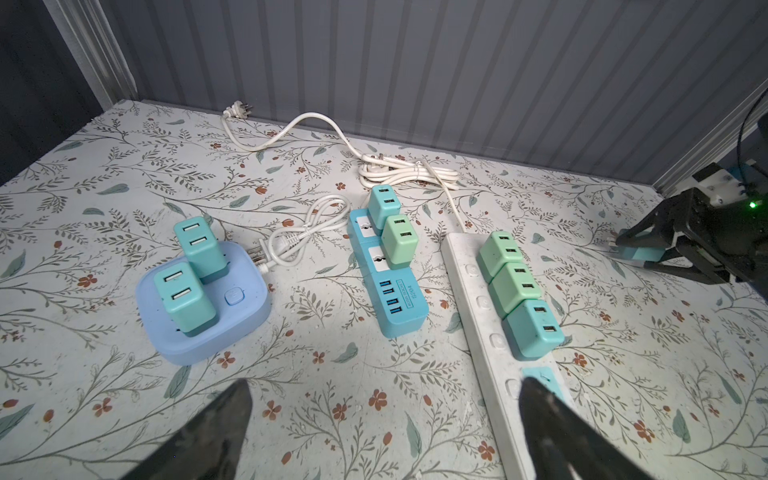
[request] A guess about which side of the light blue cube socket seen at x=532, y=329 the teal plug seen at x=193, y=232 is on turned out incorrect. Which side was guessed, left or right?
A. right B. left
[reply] A.
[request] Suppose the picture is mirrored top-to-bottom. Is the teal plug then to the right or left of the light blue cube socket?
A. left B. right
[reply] A.
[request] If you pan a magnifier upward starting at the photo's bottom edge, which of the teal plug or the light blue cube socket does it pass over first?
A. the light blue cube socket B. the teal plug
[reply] A.
